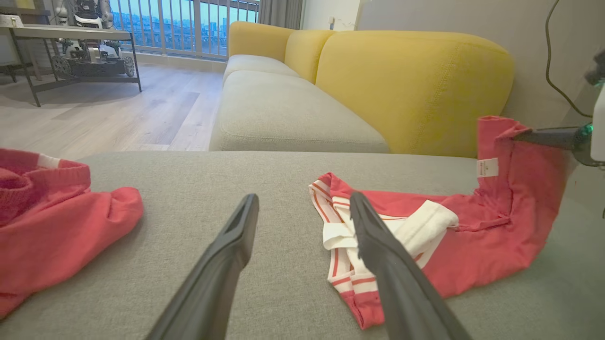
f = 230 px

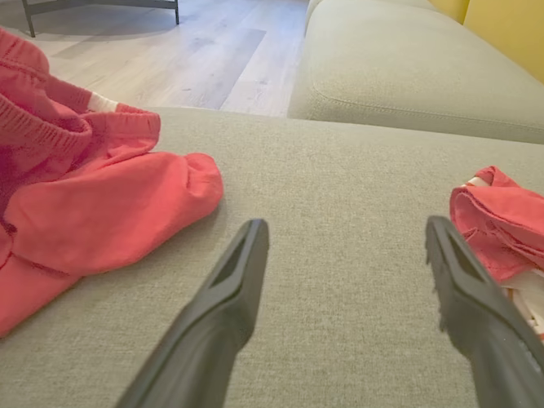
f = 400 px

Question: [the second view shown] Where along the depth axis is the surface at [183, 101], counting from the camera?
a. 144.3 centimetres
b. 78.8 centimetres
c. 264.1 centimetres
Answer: a.

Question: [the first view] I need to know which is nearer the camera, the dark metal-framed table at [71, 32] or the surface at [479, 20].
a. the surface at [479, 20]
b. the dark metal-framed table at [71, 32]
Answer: a.

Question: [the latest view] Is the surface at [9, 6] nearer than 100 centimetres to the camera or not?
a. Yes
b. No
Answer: b.

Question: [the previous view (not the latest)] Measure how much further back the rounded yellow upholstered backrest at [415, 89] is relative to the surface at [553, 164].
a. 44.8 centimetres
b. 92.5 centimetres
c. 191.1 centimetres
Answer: a.

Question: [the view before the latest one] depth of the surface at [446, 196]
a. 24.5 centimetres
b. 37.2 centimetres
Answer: b.

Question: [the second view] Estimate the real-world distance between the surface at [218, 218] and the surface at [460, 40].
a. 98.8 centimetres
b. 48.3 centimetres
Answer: a.

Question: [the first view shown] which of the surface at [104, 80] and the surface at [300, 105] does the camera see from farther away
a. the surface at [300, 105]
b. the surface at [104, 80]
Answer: b.

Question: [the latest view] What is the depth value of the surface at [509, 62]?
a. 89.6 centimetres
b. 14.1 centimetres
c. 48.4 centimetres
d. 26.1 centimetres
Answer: a.

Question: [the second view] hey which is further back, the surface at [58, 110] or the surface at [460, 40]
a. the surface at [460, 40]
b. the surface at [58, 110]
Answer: a.

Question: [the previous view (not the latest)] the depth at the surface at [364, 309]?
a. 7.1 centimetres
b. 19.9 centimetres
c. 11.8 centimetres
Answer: b.

